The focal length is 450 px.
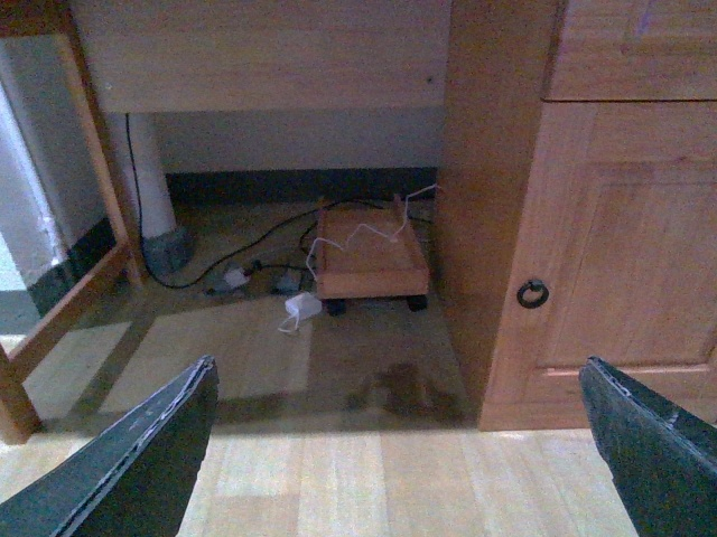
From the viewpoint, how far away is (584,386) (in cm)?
10.1

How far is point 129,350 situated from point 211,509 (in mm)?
438

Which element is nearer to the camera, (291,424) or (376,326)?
(291,424)

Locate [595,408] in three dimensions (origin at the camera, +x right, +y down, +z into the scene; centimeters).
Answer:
(5.1, 2.9, 9.5)

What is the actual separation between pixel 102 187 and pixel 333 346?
62.5 centimetres

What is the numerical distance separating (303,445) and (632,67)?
26.69 inches

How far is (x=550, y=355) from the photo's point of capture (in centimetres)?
65.1

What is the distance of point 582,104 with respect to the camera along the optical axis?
464 mm

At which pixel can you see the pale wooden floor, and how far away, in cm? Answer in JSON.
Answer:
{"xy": [370, 482], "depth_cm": 67.2}

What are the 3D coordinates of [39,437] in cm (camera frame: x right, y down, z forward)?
(-53.2, 27.4, 73.6)

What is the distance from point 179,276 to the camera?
1187 mm

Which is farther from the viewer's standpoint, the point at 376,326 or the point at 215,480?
the point at 376,326

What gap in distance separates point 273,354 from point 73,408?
36.8 centimetres

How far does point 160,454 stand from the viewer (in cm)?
7.7

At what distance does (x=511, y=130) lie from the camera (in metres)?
0.557

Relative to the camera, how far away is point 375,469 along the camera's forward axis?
691 millimetres

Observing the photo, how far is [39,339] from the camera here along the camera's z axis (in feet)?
2.705

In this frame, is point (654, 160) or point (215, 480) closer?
point (654, 160)
